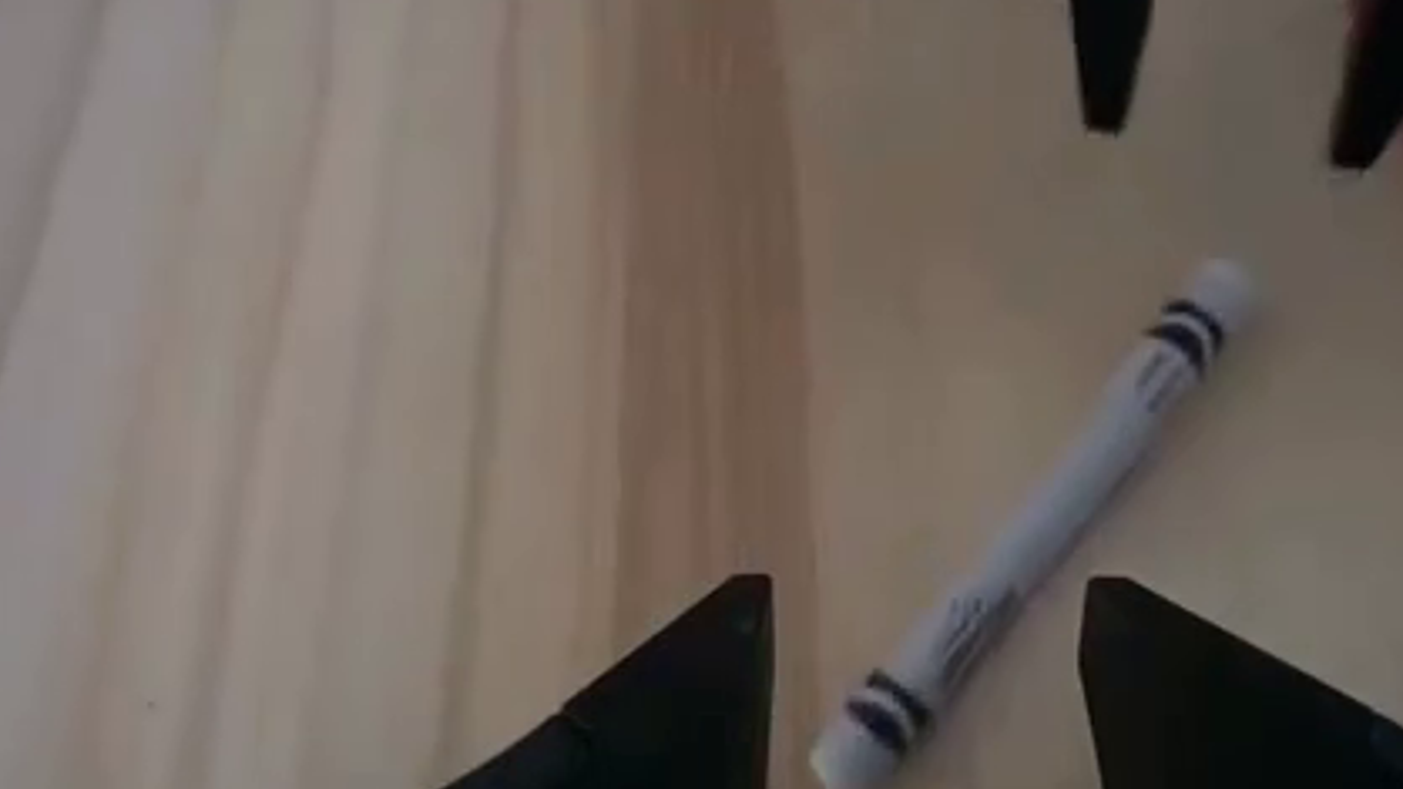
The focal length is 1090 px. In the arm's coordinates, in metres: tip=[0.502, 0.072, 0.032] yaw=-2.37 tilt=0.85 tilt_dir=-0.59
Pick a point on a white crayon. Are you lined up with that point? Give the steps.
White crayon: pixel (881, 723)
Where the gripper would land if it went straight down: (972, 693)
Offset right in the picture ~ -0.011 m
Offset up in the picture ~ -0.004 m
Picture right, in the arm's axes = (cos(yaw), sin(yaw)) = (cos(-2.37), sin(-2.37)) = (-0.717, -0.697)
Picture up, in the arm's axes = (-sin(yaw), cos(yaw)) = (0.697, -0.717)
Move = offset right * picture right + offset up * picture up = -0.011 * (-0.717, -0.697) + (-0.004) * (0.697, -0.717) = (0.005, 0.011) m
Target = tip + move = (0.502, 0.072) + (0.005, 0.011) = (0.507, 0.083) m
Distance to move = sqrt(0.005**2 + 0.011**2) = 0.012 m
Lined up (within 0.02 m)? 0.012 < 0.02, so yes
